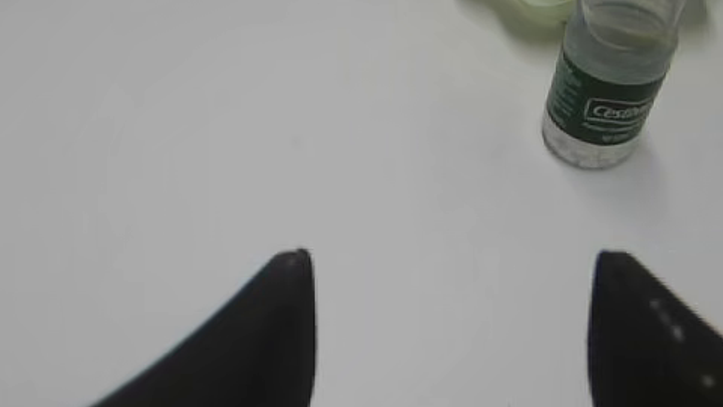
[INFO] distance from fingertips to the bottle (m): 0.288
